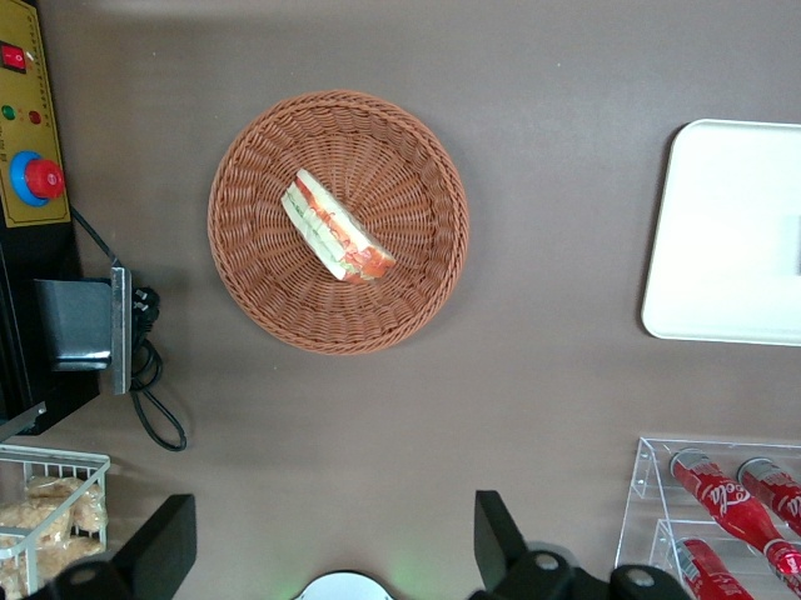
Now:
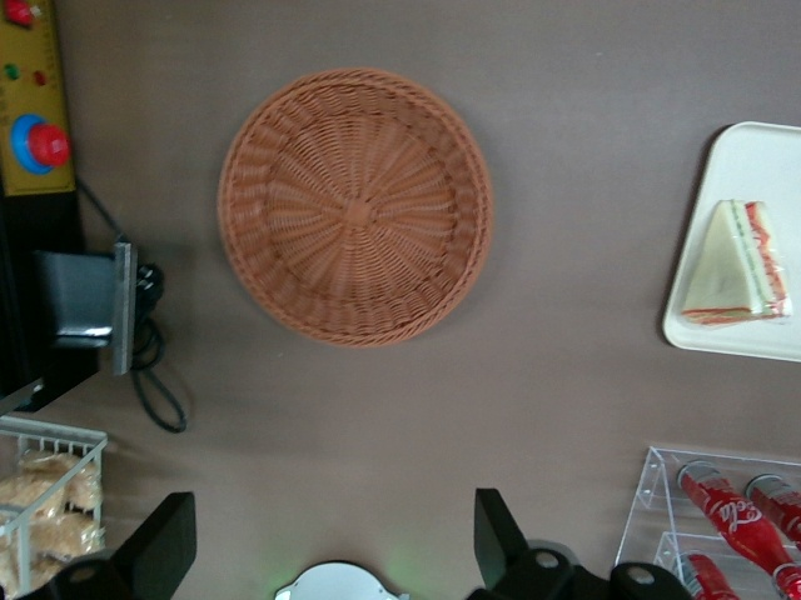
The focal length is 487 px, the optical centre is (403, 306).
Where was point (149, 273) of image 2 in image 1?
[144, 295]
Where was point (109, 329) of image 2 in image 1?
[108, 351]
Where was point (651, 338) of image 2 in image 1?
[632, 330]
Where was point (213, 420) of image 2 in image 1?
[213, 436]
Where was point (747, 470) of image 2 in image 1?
[737, 455]
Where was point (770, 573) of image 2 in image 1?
[762, 550]
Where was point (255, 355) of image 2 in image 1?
[251, 370]
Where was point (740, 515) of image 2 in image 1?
[729, 497]
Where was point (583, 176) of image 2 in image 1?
[554, 179]
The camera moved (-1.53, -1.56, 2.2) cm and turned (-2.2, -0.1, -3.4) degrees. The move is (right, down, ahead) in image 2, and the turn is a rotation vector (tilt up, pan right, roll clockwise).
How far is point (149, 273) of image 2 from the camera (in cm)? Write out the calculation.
In image 1: (144, 295)
Lens distortion: small
Corrected for the turn = (144, 295) rotated by (2.2, 0.1, 3.4) degrees = (146, 261)
Disparity in y = 261 − 273 = -12 px
Pixels from centre = 261 − 306 = -45 px
Depth = (focal length × move down − pixels from centre × move ahead) / disparity = (487 × (-1.56) − (-45) × 2.2) / (-12) = (-759.72 − (-99)) / (-12) = -660.72 / (-12) = 55.1 cm
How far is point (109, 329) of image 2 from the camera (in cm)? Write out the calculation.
In image 1: (108, 351)
Lens distortion: small
Corrected for the turn = (108, 351) rotated by (2.2, 0.1, 3.4) degrees = (108, 315)
Disparity in y = 315 − 329 = -14 px
Pixels from centre = 315 − 306 = 9 px
Depth = (focal length × move down − pixels from centre × move ahead) / disparity = (487 × (-1.56) − 9 × 2.2) / (-14) = (-759.72 − 19.8) / (-14) = -779.52 / (-14) = 55.7 cm
